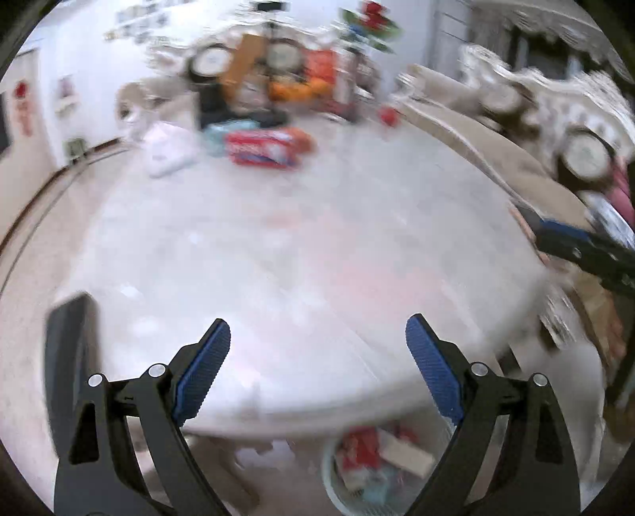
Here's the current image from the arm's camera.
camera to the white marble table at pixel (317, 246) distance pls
The depth of the white marble table at pixel (317, 246) is 0.225 m.

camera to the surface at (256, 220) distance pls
The depth of the surface at (256, 220) is 0.249 m.

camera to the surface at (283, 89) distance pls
The depth of the surface at (283, 89) is 0.548 m.

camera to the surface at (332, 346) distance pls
The depth of the surface at (332, 346) is 0.158 m.

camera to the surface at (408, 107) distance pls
The depth of the surface at (408, 107) is 1.121 m.

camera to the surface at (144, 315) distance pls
The depth of the surface at (144, 315) is 0.160 m.

